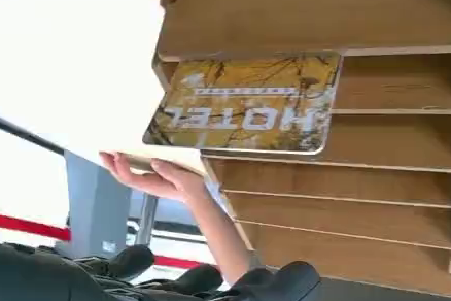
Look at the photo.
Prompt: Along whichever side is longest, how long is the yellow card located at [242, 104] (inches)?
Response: About 2.1 inches, I think.

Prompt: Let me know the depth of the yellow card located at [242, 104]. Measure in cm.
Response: About 13.1 centimeters.

